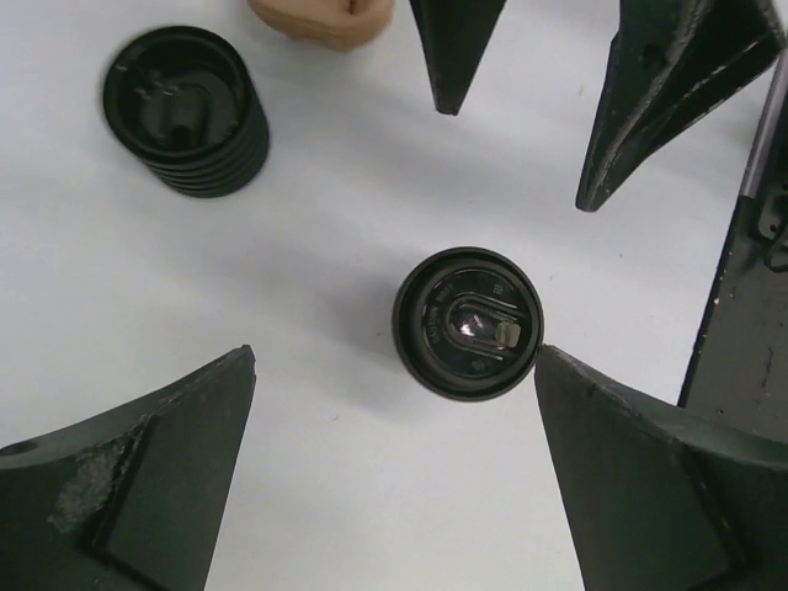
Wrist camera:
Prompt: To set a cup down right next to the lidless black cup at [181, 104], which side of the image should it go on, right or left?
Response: Left

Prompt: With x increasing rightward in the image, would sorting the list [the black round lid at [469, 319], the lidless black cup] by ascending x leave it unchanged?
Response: No

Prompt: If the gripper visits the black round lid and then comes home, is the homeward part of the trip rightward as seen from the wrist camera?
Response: No

